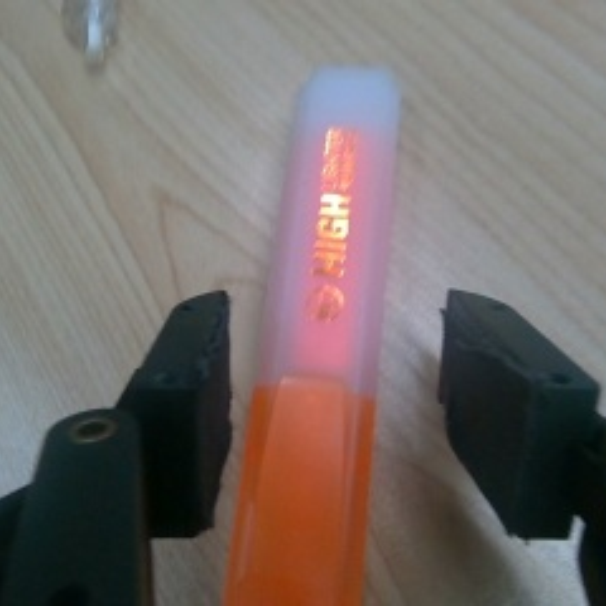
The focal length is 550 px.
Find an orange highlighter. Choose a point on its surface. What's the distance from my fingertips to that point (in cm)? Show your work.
Where the fingertips would meet: pixel (332, 334), depth ≈ 11.2 cm
Orange highlighter: pixel (296, 564), depth ≈ 9.1 cm
Forward = object depth - fingertip depth = 9.1 - 11.2 = -2.1 cm
Right of the fingertips ≈ -0.8 cm
Down from the fingertips ≈ 3.7 cm
Total distance = sqrt(forward^2 + right^2 + down^2) = sqrt((-2.1)^2 + (-0.8)^2 + 3.7^2) = 4.3 cm
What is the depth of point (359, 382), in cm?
10.3
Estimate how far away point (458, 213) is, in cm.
13.0
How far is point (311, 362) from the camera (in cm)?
10.4
